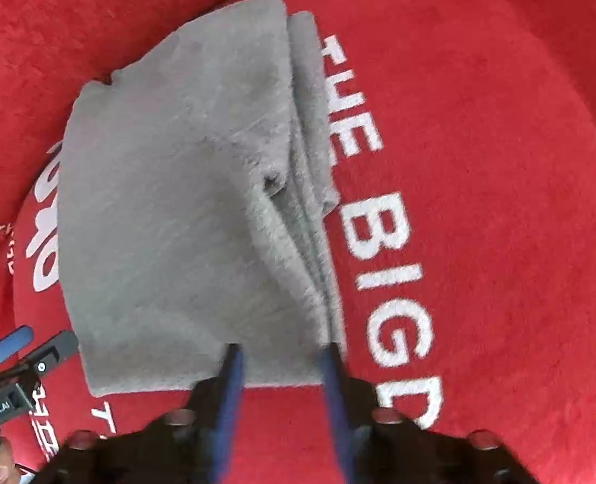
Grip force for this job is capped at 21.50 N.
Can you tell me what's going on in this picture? A folded grey cloth lies on red fabric printed with white lettering, with dark gripper fingers reaching in from the bottom edge.
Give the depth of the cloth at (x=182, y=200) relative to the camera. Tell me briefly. Approximately 18.3 cm.
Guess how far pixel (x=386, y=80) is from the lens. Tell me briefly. Somewhere near 17.0 cm.
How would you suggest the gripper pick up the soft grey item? Pinch its folded layers together and lift slowly so it doesn't come unfolded.
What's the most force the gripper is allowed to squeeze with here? 21.50 N
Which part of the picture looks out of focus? The gripper at the bottom
